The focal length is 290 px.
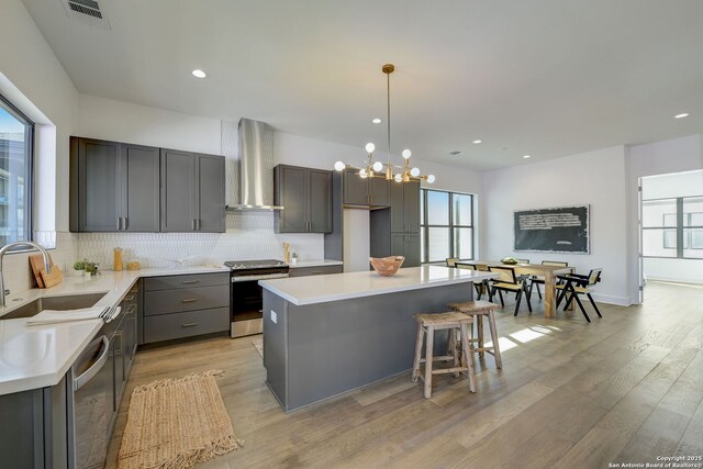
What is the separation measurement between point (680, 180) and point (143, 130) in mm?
11970

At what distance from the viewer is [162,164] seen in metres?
3.60

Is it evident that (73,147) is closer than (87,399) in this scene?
No

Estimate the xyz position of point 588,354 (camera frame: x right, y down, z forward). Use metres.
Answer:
(2.59, 1.31, 3.19)

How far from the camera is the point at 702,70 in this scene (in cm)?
296

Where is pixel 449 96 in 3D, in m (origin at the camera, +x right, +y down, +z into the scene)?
(1.17, -1.64, 3.46)

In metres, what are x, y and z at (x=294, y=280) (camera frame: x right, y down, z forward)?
(-0.50, 0.41, 2.58)

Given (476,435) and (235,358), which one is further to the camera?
(235,358)

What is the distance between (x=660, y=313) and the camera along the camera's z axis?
4.82 m

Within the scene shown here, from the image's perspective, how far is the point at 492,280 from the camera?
5461 mm

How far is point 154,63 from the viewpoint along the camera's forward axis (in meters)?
2.82

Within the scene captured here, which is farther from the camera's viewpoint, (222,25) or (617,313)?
(617,313)

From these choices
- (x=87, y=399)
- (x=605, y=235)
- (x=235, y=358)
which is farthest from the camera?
(x=605, y=235)

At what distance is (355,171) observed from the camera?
15.7 ft

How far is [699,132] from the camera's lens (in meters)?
4.70

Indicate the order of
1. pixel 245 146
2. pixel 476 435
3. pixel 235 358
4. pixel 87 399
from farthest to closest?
pixel 245 146 → pixel 235 358 → pixel 476 435 → pixel 87 399

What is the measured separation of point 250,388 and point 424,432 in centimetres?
147

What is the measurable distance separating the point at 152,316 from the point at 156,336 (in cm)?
23

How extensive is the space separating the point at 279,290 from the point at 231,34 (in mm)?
2145

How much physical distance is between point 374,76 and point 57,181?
329 centimetres

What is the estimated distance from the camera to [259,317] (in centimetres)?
384

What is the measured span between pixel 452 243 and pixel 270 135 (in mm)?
5007

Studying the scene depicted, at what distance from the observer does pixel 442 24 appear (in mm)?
2295
